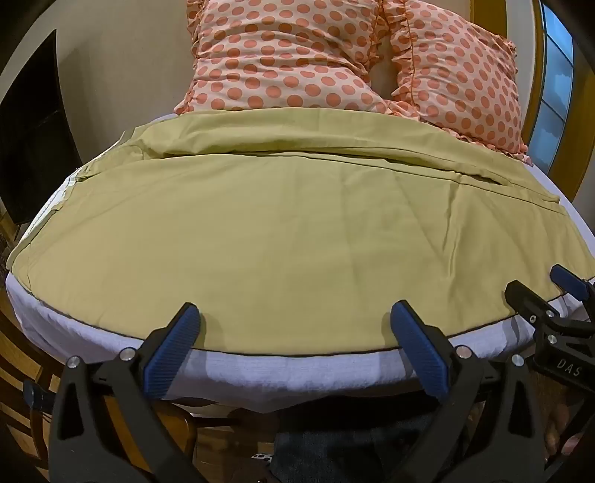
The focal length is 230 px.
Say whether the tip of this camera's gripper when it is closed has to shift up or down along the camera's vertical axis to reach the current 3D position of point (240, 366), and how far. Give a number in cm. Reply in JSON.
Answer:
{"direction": "down", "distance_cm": 2.4}

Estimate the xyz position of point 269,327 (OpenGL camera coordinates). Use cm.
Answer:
(-1.4, -4.2, -10.9)

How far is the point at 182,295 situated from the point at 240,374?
57mm

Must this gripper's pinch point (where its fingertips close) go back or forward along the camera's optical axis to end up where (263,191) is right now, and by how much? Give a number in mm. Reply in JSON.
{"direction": "forward", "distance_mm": 59}

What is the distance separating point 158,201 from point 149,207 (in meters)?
0.011

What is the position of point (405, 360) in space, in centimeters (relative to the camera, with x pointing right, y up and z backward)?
(5.5, -6.0, -9.6)

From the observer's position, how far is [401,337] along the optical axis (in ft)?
0.304

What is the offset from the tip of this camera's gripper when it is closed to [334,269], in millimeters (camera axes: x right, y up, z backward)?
(23, 19, -3)

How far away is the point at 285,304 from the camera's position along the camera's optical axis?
0.118m

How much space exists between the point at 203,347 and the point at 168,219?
0.366 feet

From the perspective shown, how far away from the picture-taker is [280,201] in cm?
17.9

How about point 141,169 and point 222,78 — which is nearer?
point 141,169

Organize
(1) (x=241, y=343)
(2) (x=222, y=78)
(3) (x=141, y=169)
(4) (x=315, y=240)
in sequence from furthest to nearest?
(2) (x=222, y=78) > (3) (x=141, y=169) > (4) (x=315, y=240) > (1) (x=241, y=343)

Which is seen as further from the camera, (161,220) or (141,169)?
(141,169)

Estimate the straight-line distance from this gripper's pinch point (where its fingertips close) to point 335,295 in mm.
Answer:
24

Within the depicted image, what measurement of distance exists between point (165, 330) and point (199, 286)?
0.047 m

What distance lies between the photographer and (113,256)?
0.135 metres

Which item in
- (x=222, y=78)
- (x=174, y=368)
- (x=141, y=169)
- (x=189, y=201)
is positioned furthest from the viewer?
(x=222, y=78)

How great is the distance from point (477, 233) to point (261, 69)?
446 mm

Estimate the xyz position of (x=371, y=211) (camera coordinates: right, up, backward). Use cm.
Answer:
(5.8, 2.5, -17.0)

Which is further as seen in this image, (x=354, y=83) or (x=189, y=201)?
(x=354, y=83)

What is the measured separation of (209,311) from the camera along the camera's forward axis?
114 mm

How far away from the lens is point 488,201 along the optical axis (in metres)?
0.197

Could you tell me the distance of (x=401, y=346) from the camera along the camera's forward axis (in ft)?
0.303

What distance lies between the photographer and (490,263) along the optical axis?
13.5cm

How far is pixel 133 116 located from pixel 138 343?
2.535 feet

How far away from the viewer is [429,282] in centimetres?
12.3
